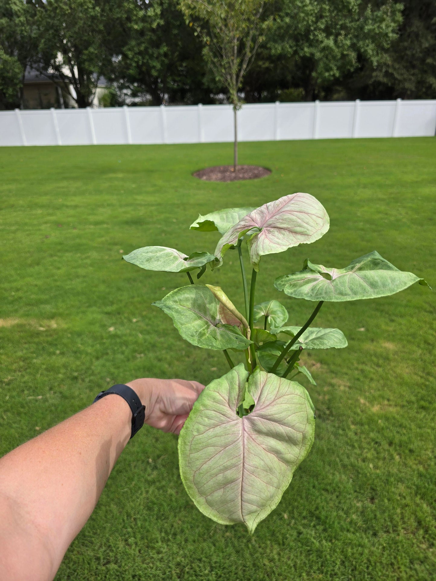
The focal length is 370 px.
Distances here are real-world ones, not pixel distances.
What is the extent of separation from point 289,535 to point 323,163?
382 inches

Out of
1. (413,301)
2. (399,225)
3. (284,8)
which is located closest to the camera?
(413,301)

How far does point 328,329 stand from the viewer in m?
1.31

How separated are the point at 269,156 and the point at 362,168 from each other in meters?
3.49

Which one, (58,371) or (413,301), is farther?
(413,301)

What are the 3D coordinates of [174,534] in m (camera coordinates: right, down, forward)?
(-0.20, 1.10, 1.66)

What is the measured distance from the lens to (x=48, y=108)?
90.4ft

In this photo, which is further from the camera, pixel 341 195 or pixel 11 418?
pixel 341 195

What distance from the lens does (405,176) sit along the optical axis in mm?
8031

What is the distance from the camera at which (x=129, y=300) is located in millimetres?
3623

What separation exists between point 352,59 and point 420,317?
19077mm

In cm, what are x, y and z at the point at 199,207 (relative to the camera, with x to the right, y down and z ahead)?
(-32, -146, 646)

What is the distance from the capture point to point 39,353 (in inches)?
114

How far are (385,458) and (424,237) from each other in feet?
12.2

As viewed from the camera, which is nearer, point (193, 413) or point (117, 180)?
point (193, 413)

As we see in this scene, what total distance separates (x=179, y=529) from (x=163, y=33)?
24.5 m

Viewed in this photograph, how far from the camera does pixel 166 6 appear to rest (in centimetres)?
1917

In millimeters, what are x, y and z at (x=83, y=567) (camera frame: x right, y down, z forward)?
(-566, 1164, 1544)

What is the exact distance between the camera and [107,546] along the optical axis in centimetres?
162

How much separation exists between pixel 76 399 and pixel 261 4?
29.4ft

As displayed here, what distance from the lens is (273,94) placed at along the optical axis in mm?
24859

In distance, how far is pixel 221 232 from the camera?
1.05 m

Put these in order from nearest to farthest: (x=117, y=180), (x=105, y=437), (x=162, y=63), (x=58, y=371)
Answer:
(x=105, y=437), (x=58, y=371), (x=117, y=180), (x=162, y=63)
